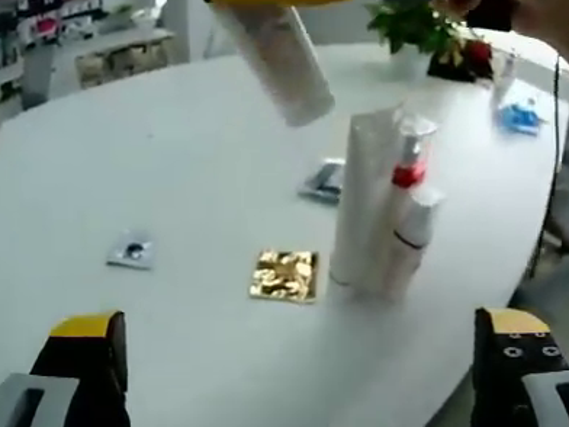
How far is the small white bottle located at column 417, row 224 from me, looking through this camera? Tell me briefly.

Roughly 22.1 centimetres from the viewpoint.

Need depth of the white table located at column 86, row 188 from the camera. Answer in a sentence.

That's 40.8 centimetres.

By what amount is the potted plant located at column 427, row 28 deeper than the tall white tube located at column 365, row 195? Tell me briefly.

Just about 57.0 centimetres.

What depth does the camera see the small sachet located at column 131, row 251 at? Tell me briefly.

Around 32.1 centimetres.

Tell me the distance from the viewpoint to the spot at column 231, row 231. Answer in a sentence.

I'd estimate 35.4 centimetres.

How far does the camera sit from the gold square packet located at column 285, row 275? Tell me briefly.

Estimated at 30.9 centimetres.

Could you work out the distance between the potted plant located at column 427, row 28 and the small sachet located at column 131, row 251? Tell me briefly.

Roughly 99.3 centimetres.

How far away from the viewer does the red collar located at column 410, row 176 sit? Tell me briefly.

About 22.6 centimetres.

